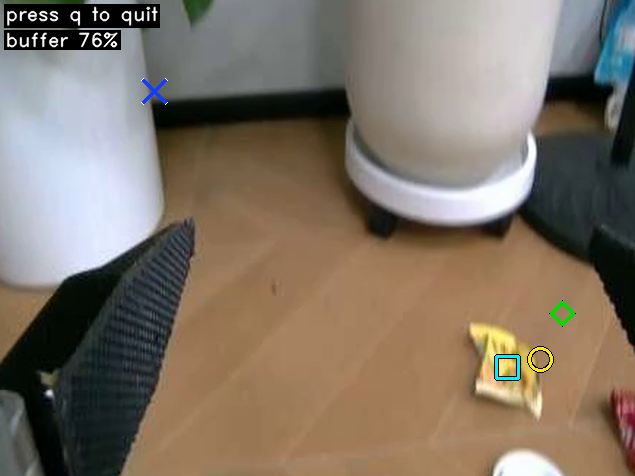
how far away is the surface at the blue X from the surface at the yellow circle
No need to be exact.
Just about 105 centimetres.
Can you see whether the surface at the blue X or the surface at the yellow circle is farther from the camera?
The surface at the blue X is the more distant one.
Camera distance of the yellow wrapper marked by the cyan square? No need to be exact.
Maybe 68 centimetres.
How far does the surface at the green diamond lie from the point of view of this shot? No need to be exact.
The camera is 77 centimetres from the surface at the green diamond.
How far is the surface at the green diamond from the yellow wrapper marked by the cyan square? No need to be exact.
Approximately 17 centimetres.
